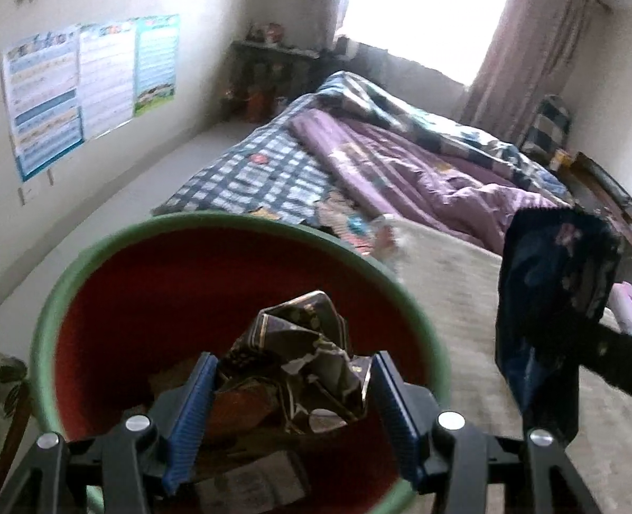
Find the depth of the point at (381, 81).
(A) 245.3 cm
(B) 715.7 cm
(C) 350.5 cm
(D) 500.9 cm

(A)

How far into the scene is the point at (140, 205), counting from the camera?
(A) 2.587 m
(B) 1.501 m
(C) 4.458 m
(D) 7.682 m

(B)

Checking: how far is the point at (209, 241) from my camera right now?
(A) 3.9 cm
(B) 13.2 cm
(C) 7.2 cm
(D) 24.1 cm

(D)

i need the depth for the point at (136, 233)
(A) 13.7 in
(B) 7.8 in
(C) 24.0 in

(B)

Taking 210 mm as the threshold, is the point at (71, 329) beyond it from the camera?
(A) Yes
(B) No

(B)

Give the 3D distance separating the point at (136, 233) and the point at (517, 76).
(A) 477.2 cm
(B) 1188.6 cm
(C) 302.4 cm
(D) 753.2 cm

(C)

